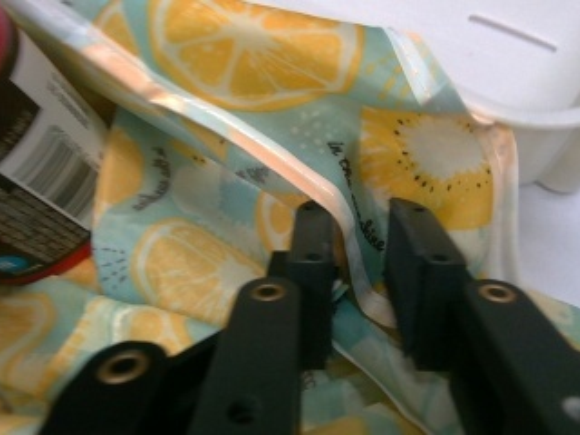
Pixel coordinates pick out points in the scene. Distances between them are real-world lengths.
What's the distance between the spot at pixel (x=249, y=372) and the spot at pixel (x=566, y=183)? about 10.7 cm
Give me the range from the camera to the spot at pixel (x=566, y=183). about 10.8 cm
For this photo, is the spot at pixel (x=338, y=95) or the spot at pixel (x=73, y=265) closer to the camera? the spot at pixel (x=338, y=95)
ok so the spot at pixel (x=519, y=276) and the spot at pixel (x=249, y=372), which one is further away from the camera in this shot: the spot at pixel (x=519, y=276)
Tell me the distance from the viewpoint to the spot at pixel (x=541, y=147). about 8.9 cm
